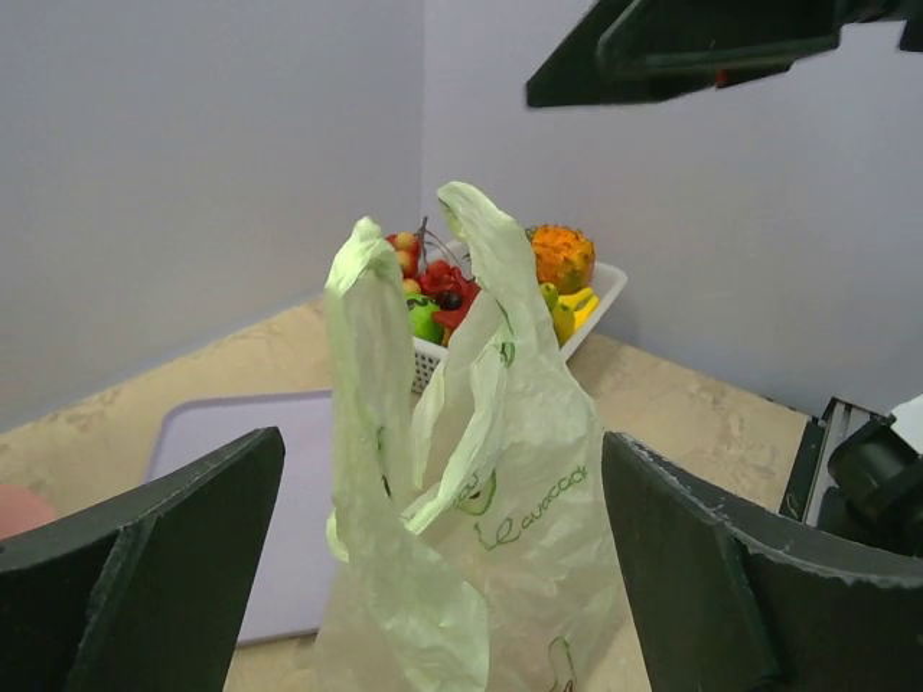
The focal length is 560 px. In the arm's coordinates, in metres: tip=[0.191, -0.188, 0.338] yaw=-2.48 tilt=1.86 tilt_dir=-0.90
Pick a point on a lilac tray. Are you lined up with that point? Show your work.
Lilac tray: pixel (296, 570)
Where the gripper would land if lowered straight down: below the image
Error right in the image ≈ -0.120 m
Error up in the image ≈ 0.199 m
Image right, in the arm's axes = (cos(yaw), sin(yaw)) = (cos(-2.48), sin(-2.48)) = (-0.789, -0.614)
Image up, in the arm's axes = (-sin(yaw), cos(yaw)) = (0.614, -0.789)
Move = error right × image right + error up × image up = -0.120 × (-0.789, -0.614) + 0.199 × (0.614, -0.789) = (0.217, -0.083) m
Target = tip + move = (0.191, -0.188) + (0.217, -0.083) = (0.408, -0.271) m
Length of the move = √(0.217² + (-0.083)²) = 0.232 m
Lined up (within 0.02 m)? 0.232 ≥ 0.02, so no
